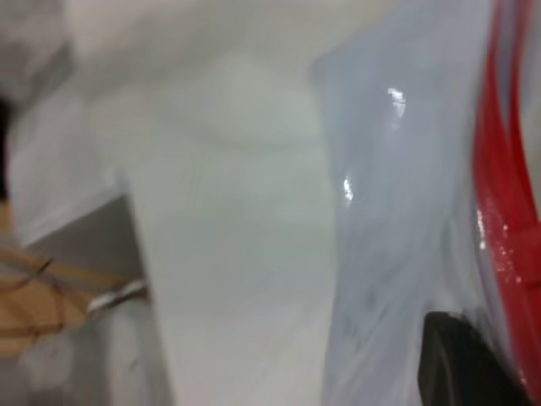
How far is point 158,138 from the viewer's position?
456 millimetres

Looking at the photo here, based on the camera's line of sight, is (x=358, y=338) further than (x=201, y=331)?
No

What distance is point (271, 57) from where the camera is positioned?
16.67 inches

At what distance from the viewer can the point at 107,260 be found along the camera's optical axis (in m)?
1.24

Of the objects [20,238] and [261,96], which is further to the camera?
[20,238]

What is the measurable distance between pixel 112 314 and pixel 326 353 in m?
0.54

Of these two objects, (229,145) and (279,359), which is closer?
(279,359)

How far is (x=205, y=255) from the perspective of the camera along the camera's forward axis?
1.304ft

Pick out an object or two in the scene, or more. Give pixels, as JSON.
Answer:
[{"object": "red zipper", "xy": [504, 194]}]

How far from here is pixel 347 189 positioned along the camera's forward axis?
35.5cm

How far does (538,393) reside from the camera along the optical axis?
107 millimetres

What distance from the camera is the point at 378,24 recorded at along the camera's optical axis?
1.255ft

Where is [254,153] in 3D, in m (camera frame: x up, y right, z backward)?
(0.042, -0.009, -0.404)

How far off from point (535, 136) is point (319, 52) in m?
0.17

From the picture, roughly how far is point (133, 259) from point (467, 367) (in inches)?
48.55

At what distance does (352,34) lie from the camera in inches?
15.46

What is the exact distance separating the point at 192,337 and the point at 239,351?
4.2 cm

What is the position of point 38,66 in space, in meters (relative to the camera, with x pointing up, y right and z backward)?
(0.322, -0.519, -1.184)
